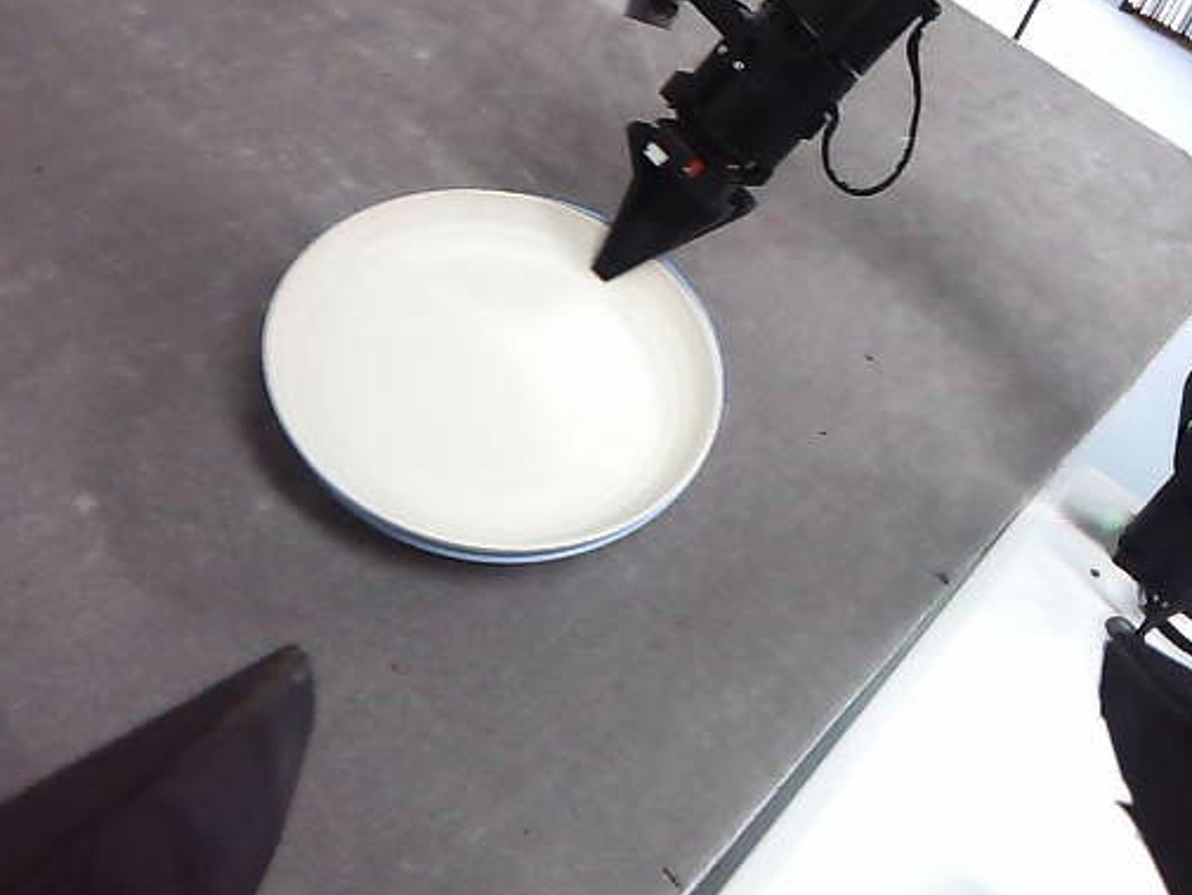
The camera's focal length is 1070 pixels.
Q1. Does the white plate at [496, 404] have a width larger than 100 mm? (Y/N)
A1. Y

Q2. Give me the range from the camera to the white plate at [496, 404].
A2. 528 mm

